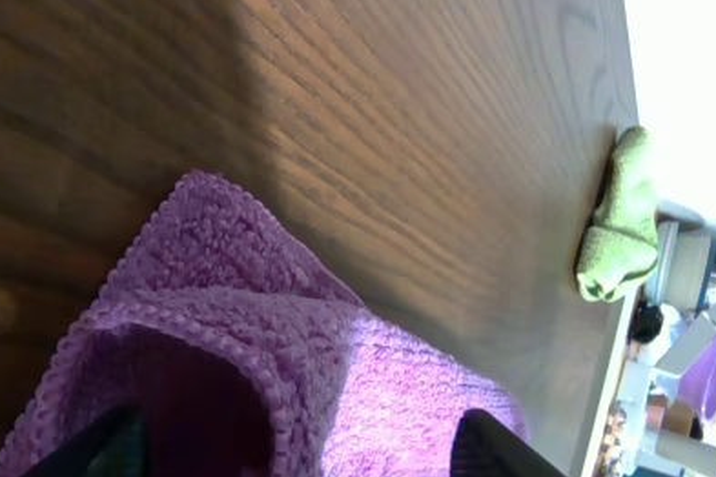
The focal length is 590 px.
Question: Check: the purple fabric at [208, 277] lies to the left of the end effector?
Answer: Yes.

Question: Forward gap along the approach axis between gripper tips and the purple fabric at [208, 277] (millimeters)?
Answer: Around 36 mm forward.

